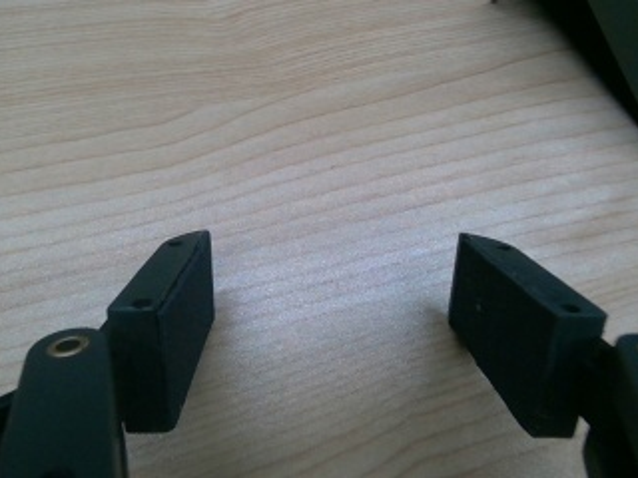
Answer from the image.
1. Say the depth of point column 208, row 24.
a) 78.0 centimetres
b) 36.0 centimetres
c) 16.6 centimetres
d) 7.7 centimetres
c)
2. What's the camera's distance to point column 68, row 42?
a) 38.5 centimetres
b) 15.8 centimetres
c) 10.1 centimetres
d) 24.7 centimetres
b)
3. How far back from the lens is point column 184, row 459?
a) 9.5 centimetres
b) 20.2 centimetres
a)
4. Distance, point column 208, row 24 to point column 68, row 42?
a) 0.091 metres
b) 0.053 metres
b)
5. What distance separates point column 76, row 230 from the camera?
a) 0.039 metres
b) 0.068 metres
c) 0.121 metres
c)
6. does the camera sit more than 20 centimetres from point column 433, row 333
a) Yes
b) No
b)
